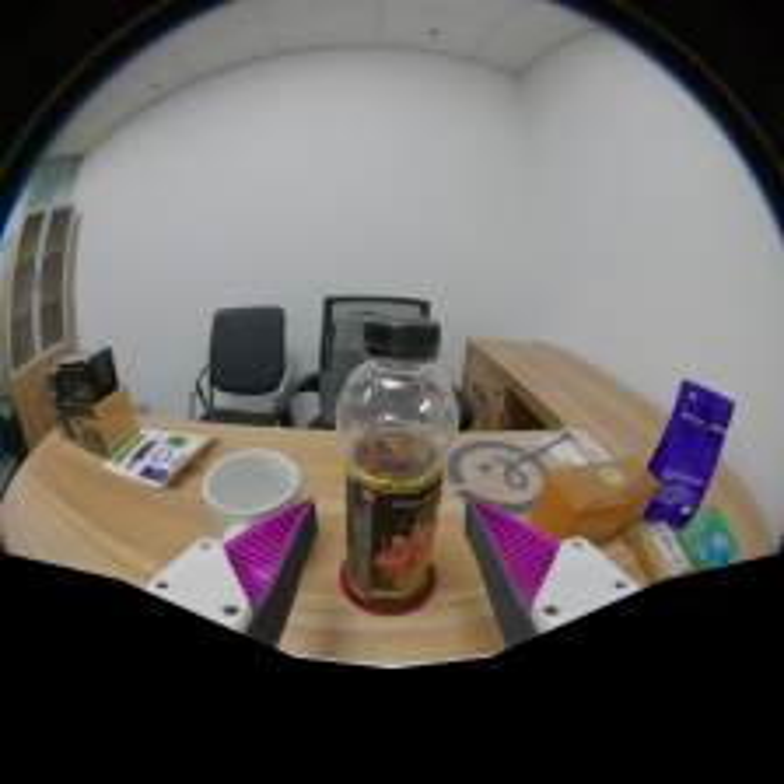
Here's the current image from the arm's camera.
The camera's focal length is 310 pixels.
Imagine a barrier running down the left edge of the frame. Which would be nearer to it sideways, the booklet or the bottle at pixel x=397, y=414?
The booklet
If your gaze crosses the photo side to side and lands on the booklet earlier than the bottle at pixel x=397, y=414, which edge is it heading toward, right or left?
Right
Swinging the camera right or left: which one points it more away from the box at pixel x=596, y=502?
Left
Which statement about distance from the camera is false: the booklet is nearer or the bottle at pixel x=397, y=414 is nearer?
The booklet is nearer
